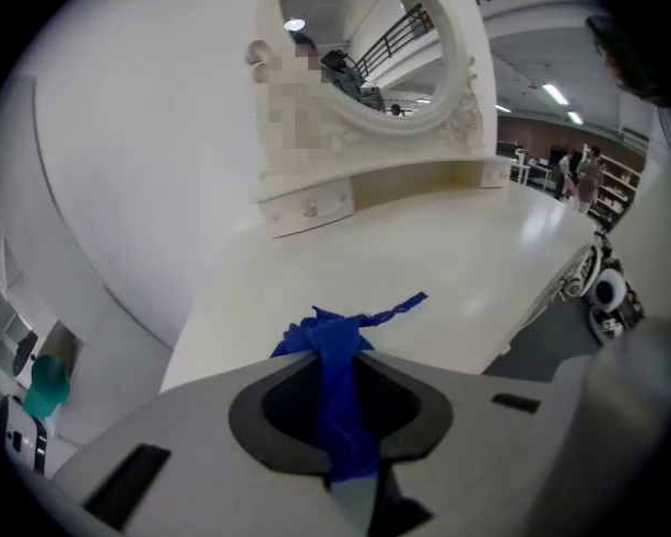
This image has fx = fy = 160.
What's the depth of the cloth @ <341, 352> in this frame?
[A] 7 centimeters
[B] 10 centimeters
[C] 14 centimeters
[B]
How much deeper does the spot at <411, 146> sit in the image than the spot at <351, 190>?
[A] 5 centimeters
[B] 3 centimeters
[A]
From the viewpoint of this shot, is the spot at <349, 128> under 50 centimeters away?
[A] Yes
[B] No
[A]
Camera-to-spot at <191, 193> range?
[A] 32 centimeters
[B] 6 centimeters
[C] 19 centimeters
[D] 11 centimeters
[A]
